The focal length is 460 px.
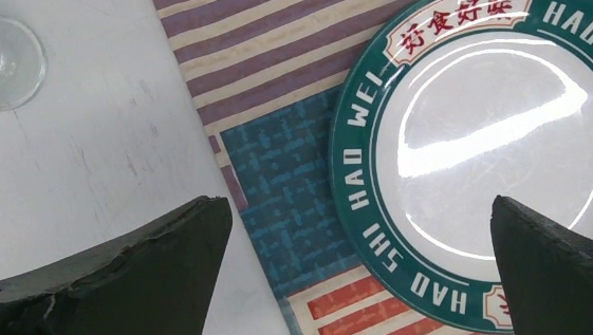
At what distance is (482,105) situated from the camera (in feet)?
0.839

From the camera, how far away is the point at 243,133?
0.278 m

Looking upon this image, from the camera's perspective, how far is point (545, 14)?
239 millimetres

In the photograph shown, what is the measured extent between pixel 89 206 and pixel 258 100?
0.394 feet

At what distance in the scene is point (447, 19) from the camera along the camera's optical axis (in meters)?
0.246

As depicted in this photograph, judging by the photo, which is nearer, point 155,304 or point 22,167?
point 155,304

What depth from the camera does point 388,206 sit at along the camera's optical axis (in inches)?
10.36

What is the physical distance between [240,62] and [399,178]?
11.6cm

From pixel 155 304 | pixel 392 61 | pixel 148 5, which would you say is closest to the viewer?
pixel 155 304

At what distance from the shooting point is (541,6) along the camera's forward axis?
237mm

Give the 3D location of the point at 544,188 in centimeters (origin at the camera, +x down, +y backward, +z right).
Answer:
(1.3, -25.4, 14.7)

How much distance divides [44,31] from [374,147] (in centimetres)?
20.7

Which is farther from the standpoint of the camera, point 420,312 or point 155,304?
point 420,312

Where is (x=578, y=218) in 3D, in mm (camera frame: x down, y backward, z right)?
(31, -252, 167)

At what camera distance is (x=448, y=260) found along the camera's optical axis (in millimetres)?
263

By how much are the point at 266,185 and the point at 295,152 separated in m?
0.026

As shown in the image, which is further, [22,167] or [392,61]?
[22,167]

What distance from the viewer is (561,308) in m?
0.090

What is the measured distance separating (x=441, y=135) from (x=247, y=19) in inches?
5.24

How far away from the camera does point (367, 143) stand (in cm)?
25.9

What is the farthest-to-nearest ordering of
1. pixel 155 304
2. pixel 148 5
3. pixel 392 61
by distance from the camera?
pixel 148 5, pixel 392 61, pixel 155 304

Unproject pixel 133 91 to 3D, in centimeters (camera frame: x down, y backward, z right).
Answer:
(-4.6, -28.6, -9.5)

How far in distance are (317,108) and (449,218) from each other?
102mm
